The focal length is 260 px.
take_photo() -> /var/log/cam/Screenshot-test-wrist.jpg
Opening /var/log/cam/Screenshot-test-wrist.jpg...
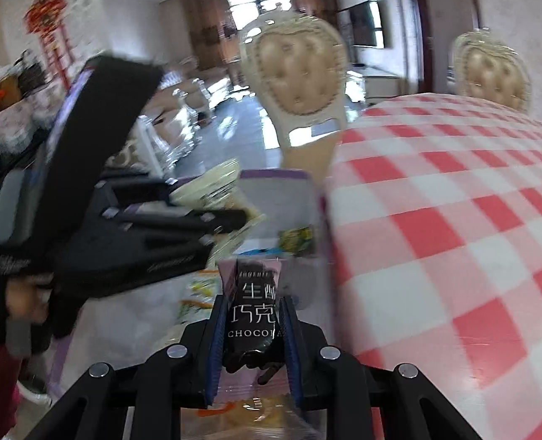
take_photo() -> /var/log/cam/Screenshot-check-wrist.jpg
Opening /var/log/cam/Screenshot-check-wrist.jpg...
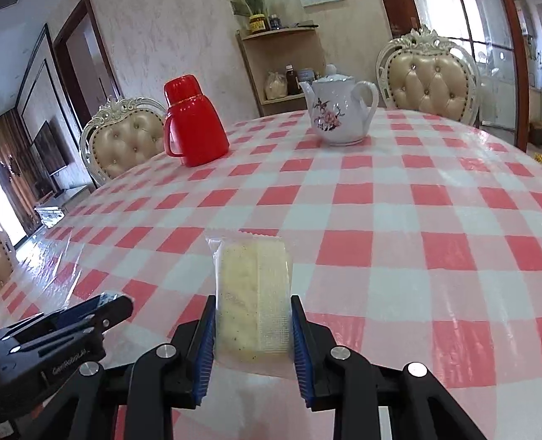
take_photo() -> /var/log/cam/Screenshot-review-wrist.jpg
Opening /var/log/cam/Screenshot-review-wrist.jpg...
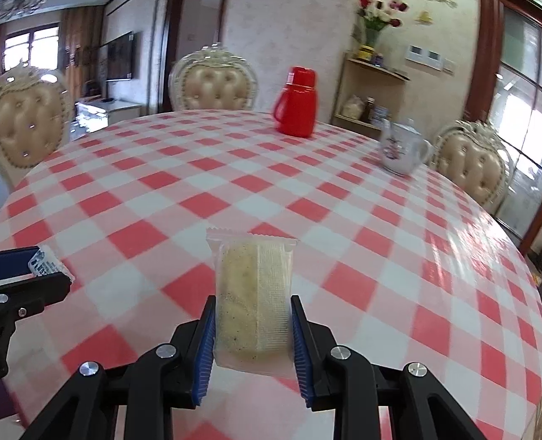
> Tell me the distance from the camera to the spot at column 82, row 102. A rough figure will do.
3182 millimeters
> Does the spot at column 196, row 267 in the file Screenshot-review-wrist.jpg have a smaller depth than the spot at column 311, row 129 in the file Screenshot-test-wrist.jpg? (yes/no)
yes
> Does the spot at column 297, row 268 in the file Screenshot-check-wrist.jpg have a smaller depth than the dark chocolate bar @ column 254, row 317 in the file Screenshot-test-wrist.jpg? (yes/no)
no
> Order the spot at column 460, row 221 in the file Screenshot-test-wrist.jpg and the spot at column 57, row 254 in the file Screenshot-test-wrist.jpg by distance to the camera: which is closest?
the spot at column 57, row 254 in the file Screenshot-test-wrist.jpg
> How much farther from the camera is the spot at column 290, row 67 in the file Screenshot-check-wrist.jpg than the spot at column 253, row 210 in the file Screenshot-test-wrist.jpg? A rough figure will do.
930 millimeters
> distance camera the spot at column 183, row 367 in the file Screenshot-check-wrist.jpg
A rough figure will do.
68 millimeters
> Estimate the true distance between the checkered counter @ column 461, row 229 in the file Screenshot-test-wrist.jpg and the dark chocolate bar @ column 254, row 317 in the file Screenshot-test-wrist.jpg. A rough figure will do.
208 millimeters
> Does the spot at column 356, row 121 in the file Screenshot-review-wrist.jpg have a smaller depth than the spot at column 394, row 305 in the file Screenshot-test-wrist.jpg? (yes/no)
no
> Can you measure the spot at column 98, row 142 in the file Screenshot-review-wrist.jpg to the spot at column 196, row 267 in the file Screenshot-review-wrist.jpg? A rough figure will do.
523 millimeters
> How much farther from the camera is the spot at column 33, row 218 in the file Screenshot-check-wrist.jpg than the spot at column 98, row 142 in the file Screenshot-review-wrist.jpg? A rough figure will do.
2592 millimeters
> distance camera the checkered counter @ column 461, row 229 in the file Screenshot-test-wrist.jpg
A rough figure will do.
192 millimeters
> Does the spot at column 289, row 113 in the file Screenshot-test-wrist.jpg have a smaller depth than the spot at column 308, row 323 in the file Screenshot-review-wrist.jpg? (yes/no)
no
